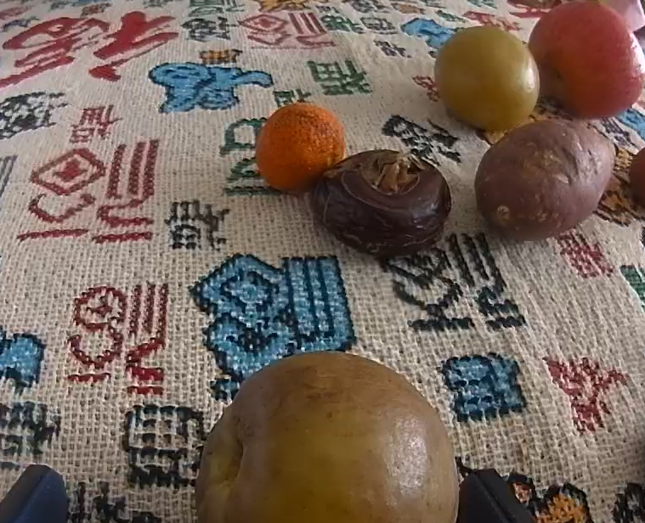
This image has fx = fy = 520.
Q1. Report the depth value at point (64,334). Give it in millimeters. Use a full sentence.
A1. The camera is separated from point (64,334) by 134 millimeters.

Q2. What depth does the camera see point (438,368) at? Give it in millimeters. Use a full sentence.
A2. The photo places point (438,368) at a depth of 138 millimeters.

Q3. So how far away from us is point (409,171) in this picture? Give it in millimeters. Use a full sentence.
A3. Point (409,171) appears at a camera distance of 166 millimeters.

